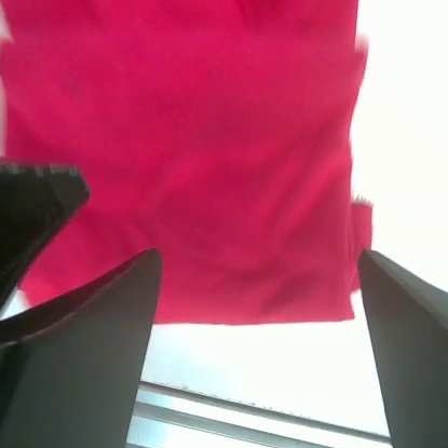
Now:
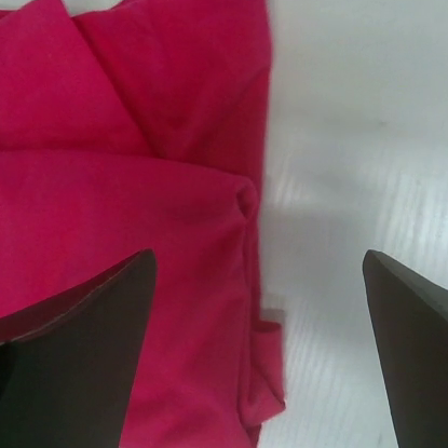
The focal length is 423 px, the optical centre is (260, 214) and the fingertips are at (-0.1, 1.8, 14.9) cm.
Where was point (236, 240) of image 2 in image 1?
[340, 114]
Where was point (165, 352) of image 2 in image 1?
[270, 223]
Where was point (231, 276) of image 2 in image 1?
[335, 148]
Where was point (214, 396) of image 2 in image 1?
[318, 260]
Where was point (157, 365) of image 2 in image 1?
[262, 236]
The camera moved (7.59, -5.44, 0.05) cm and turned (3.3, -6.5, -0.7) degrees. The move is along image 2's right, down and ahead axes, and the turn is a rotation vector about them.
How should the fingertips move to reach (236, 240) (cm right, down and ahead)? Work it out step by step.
In image 1: (340, 114)
Lens distortion: small
With the camera's turn undone = (340, 114) rotated by (-3.3, 6.5, 0.7) degrees = (391, 138)
Disparity in x = 391 - 236 = 155 px
Pixels from centre = 391 - 260 = 131 px
Depth = (focal length * move right - pixels from centre * move ahead) / disparity = (423 * 7.59 - 131 * 0.05) / 155 = (3210.57 - 6.55) / 155 = 3204.02 / 155 = 20.7 cm
Right of the camera = (x - centre x) * depth / focal length = (236 - 260) * 20.7 / 423 = -1.2 cm
Down from the camera = (y - centre y) * depth / focal length = (240 - 214) * 20.7 / 423 = 1.3 cm
From the fingertips = (right, down, depth) - fingertips = (-1.2, 1.3, 20.7) - (-0.1, 1.8, 14.9) = (-1.1, -0.5, 5.8) cm
Between the fingers? no
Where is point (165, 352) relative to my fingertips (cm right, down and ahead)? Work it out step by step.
In image 1: (270, 223)
Lens distortion: small
With the camera's turn undone = (270, 223) rotated by (-3.3, 6.5, 0.7) degrees = (318, 248)
Disparity in x = 318 - 165 = 153 px
Pixels from centre = 318 - 260 = 58 px
Depth = (focal length * move right - pixels from centre * move ahead) / disparity = (423 * 7.59 - 58 * 0.05) / 153 = (3210.57 - 2.9) / 153 = 3207.67 / 153 = 21.0 cm
Right of the camera = (x - centre x) * depth / focal length = (165 - 260) * 21.0 / 423 = -4.7 cm
Down from the camera = (y - centre y) * depth / focal length = (352 - 214) * 21.0 / 423 = 6.9 cm
From the fingertips = (right, down, depth) - fingertips = (-4.7, 6.9, 21.0) - (-0.1, 1.8, 14.9) = (-4.6, 5.1, 6.1) cm
Between the fingers? no
